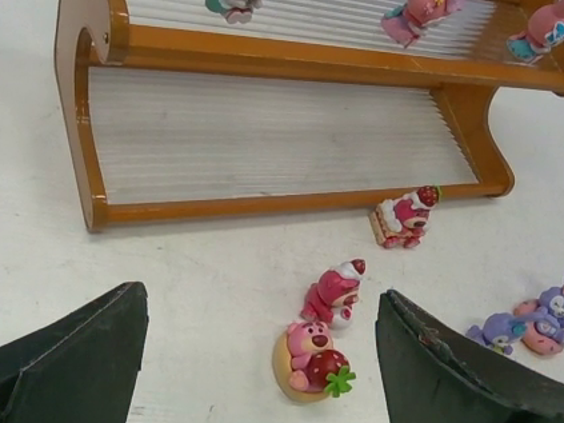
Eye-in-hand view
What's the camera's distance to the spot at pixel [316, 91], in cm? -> around 61.7 centimeters
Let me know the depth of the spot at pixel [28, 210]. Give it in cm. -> around 39.7 centimeters
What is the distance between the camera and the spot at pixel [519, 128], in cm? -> around 77.6 centimeters
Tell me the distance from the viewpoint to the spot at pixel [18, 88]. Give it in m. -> around 0.452 meters
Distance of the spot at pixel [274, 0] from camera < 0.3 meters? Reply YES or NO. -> NO
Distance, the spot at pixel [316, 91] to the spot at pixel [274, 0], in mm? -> around 205 millimeters
